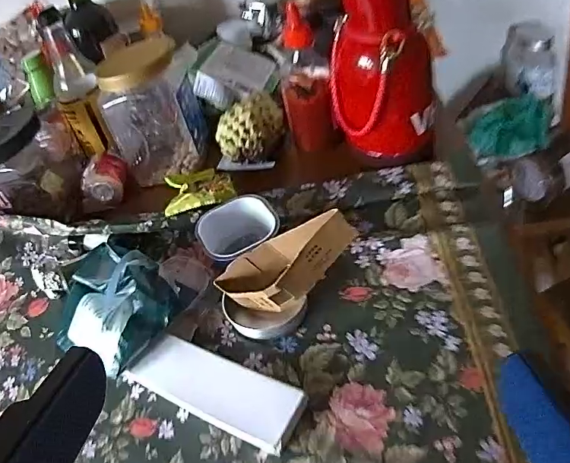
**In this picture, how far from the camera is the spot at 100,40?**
53.2 centimeters

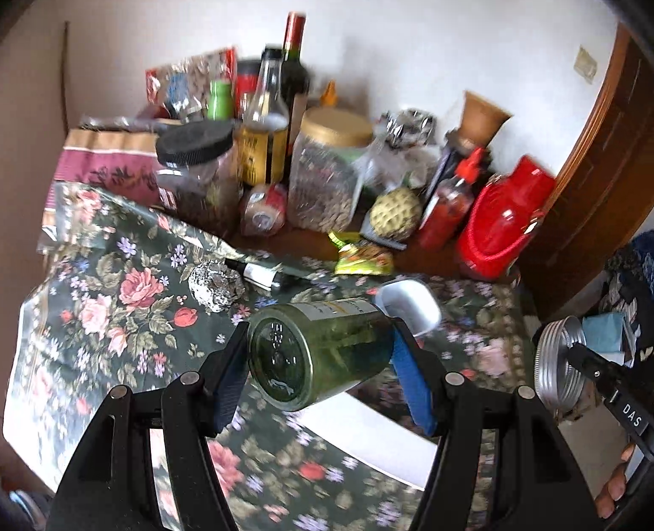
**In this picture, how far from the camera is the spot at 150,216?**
24.4 centimeters

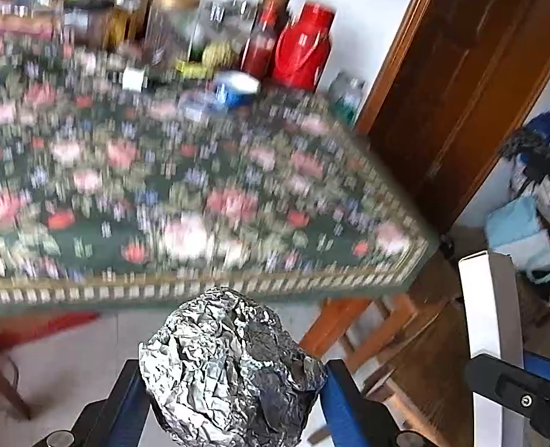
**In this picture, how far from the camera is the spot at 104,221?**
32.7 centimeters

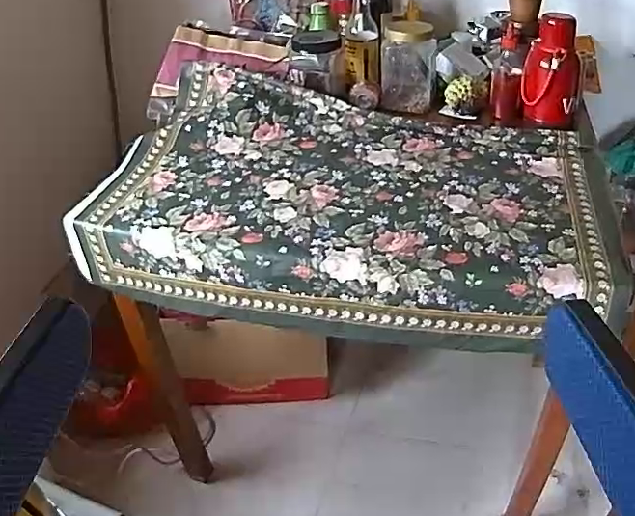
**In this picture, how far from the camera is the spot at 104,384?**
125.8 centimeters

